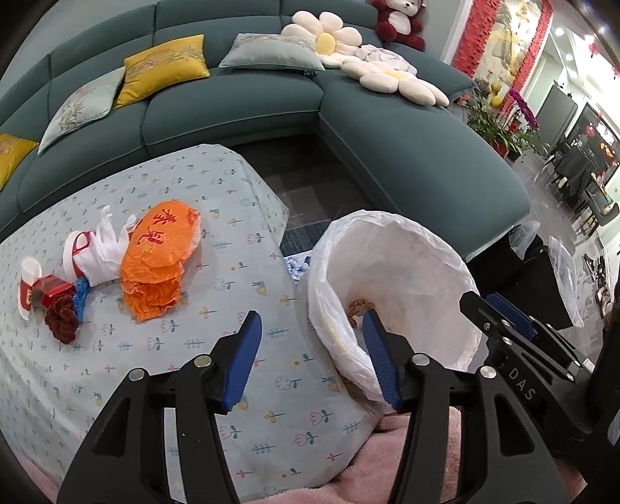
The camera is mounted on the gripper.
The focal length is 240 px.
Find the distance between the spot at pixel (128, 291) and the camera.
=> The spot at pixel (128, 291) sits about 22.5 cm away.
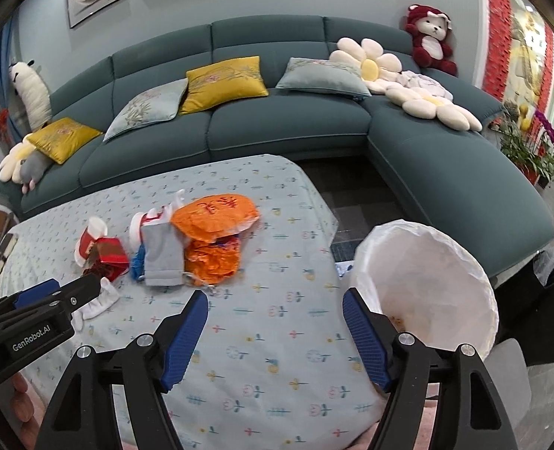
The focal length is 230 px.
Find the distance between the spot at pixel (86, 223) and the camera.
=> The spot at pixel (86, 223) sits about 42.9 cm away.
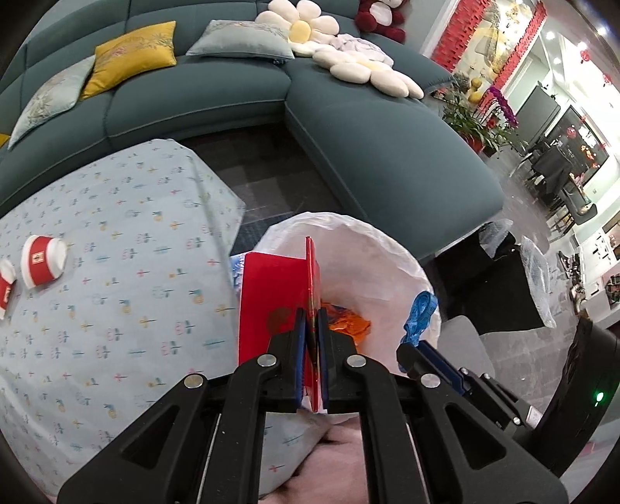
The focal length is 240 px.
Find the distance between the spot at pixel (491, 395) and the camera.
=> The spot at pixel (491, 395) sits about 11.0 cm away.
